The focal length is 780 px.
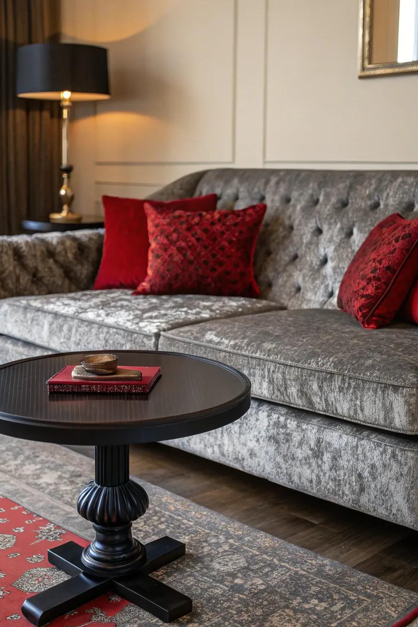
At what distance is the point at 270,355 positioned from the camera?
2.18m

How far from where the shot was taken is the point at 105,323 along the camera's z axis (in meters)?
2.66

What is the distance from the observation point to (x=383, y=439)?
1.94 m

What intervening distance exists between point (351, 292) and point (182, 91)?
1.80m

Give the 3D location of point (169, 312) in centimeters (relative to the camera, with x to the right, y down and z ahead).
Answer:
(-13, 0, 264)

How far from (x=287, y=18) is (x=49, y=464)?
211 cm

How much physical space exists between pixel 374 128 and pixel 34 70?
167cm

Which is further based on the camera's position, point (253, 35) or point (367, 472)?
point (253, 35)

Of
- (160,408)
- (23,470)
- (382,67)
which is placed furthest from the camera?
(382,67)

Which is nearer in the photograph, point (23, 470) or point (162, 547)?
point (162, 547)

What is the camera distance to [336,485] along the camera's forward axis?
6.72 ft

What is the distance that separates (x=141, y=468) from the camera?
2.55 m

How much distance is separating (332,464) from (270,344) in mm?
379

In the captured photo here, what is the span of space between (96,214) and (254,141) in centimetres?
120

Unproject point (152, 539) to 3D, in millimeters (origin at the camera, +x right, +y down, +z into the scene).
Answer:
(-146, 577, 2000)

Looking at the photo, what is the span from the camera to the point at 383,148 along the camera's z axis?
3.06m

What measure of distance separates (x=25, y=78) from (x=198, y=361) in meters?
2.37

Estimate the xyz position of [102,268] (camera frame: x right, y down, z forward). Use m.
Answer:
(-0.44, -0.19, 3.22)

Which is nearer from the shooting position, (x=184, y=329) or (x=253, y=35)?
(x=184, y=329)

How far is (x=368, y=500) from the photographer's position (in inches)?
78.1

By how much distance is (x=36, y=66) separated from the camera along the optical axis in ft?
12.1

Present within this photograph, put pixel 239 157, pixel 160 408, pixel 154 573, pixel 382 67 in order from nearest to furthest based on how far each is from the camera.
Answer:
pixel 160 408
pixel 154 573
pixel 382 67
pixel 239 157

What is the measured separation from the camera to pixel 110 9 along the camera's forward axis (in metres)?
4.13
